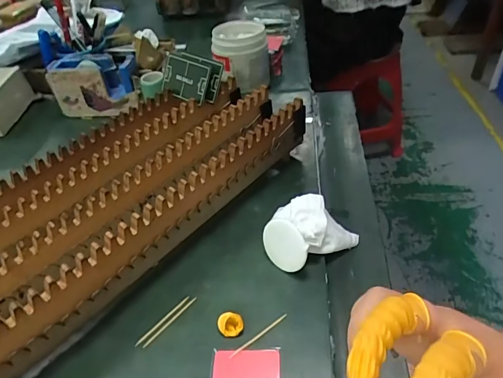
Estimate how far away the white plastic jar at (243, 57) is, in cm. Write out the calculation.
Edge pixels: (242, 20), (242, 93)
True span: about 12.6 cm
Span in pixels = 93 - 20 = 73 px
Focal length: about 390 px
Depth = focal length * true span / span in pixels = 390 * 12.6 / 73 = 67.3 cm
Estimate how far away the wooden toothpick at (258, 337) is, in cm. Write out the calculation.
Edge pixels: (230, 357), (287, 314)
True span: about 6.1 cm
Span in pixels = sqrt((287 - 230)^2 + (357 - 314)^2) = 71 px
Depth = focal length * true span / span in pixels = 390 * 6.1 / 71 = 33.5 cm
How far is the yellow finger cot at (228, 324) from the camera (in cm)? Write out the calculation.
Edge pixels: (216, 324), (244, 324)
True span: about 2.3 cm
Span in pixels = 244 - 216 = 28 px
Depth = focal length * true span / span in pixels = 390 * 2.3 / 28 = 32.0 cm
